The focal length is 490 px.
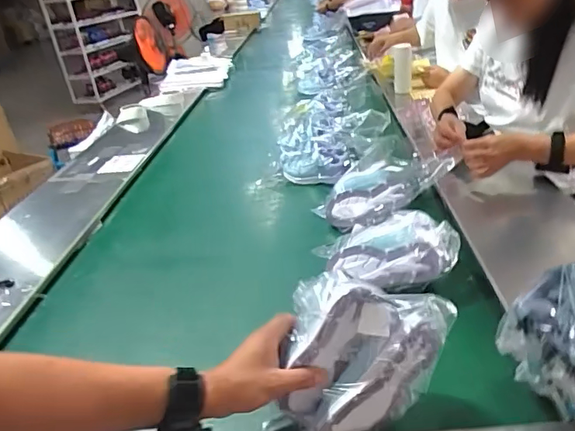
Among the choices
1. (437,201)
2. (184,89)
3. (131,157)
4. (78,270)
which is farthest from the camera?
(184,89)

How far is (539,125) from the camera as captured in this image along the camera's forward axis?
1.15m

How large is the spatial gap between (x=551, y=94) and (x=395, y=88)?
102.4 cm

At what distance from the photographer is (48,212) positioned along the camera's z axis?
1.19 meters

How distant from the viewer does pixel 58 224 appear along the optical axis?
1132 mm

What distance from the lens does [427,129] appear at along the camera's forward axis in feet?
5.04

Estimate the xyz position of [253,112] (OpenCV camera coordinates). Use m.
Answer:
(-0.141, -0.435, 2.058)

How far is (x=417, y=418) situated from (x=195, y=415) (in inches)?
11.11

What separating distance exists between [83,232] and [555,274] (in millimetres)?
964

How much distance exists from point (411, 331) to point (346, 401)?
0.11m

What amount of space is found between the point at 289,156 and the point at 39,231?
623 millimetres

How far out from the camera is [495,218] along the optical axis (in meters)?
1.14

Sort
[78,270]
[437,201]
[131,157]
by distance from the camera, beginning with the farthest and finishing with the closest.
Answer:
[131,157] > [437,201] > [78,270]

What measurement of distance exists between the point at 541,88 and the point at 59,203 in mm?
1193

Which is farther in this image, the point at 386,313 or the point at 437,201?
the point at 437,201

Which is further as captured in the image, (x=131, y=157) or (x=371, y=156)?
(x=131, y=157)

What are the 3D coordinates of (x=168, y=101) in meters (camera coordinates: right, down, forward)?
(-0.486, -0.471, 2.036)

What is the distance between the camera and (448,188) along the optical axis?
115.5 cm

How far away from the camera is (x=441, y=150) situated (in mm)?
1088

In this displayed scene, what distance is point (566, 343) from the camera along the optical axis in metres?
0.48

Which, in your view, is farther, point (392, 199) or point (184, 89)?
point (184, 89)

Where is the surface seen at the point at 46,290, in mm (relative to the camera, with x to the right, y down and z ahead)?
(-442, 138, 924)

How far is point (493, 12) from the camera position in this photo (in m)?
1.19
